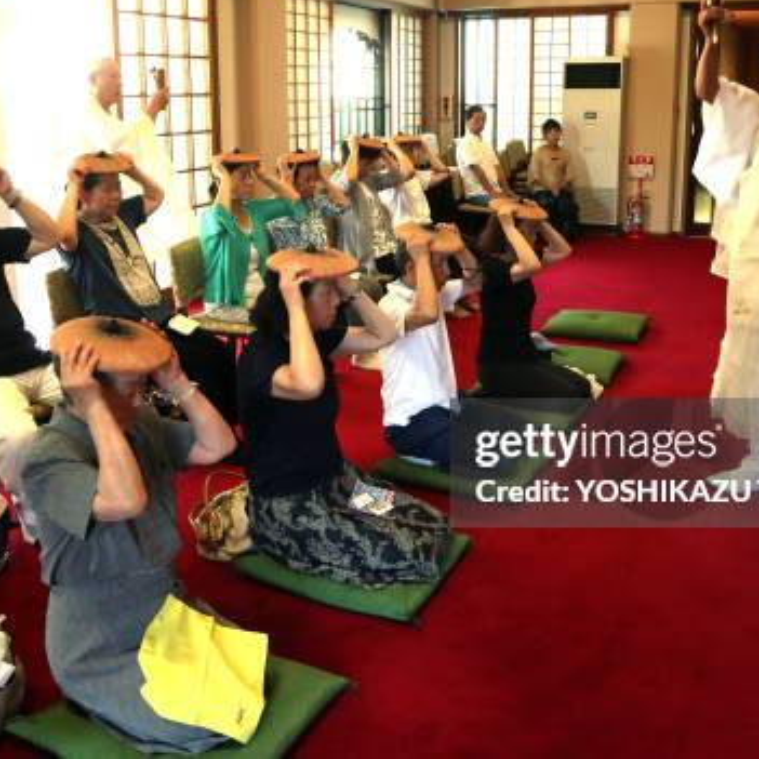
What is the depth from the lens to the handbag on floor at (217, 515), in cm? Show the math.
Opposite edges: (216, 469), (224, 562)
Actual span across the view ≈ 28.6 cm
Apparent span = √((224 - 216)² + (562 - 469)²) = 93 px
Focal length ≈ 1000 px
Distance = focal length · actual span / apparent span = 1000 · 28.6 / 93 = 307.5 cm
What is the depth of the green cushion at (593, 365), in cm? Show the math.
Opposite edges: (558, 345), (618, 374)
Actual span across the view ≈ 33.3 cm
Apparent span = √((618 - 558)² + (374 - 345)²) = 67 px
Distance = focal length · actual span / apparent span = 1000 · 33.3 / 67 = 497.0 cm
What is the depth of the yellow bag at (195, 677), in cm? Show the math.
Opposite edges: (138, 649), (265, 705)
Actual span across the view ≈ 29.7 cm
Apparent span = √((265 - 138)² + (705 - 649)²) = 139 px
Distance = focal length · actual span / apparent span = 1000 · 29.7 / 139 = 213.7 cm
